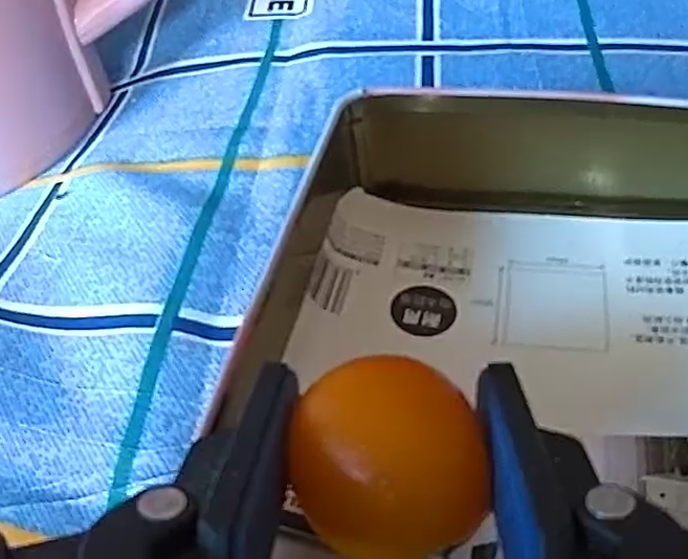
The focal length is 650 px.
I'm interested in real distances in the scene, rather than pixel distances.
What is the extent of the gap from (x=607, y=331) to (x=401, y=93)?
0.092 m

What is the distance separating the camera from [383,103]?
188 millimetres

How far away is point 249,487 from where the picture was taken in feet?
0.283

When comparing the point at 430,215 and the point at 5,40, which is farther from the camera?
the point at 5,40

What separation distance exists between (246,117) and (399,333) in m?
0.134

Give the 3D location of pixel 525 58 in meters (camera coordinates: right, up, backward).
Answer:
(0.081, 0.098, -0.266)

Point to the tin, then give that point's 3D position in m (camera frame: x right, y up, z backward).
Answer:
[573,144], at (0.070, 0.041, -0.184)

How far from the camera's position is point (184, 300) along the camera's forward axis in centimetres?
19.6

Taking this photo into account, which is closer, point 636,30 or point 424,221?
point 424,221

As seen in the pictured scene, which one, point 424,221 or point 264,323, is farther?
point 424,221

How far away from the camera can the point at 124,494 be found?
0.499 feet

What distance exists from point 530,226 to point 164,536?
15.8 cm

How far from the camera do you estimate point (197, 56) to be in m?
0.304

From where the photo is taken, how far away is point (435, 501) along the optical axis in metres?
0.096

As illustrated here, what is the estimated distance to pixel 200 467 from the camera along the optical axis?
92mm

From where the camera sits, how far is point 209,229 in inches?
8.59

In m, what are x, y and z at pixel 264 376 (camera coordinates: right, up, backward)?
(-0.014, -0.017, -0.113)

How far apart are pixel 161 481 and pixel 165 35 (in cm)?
25.4
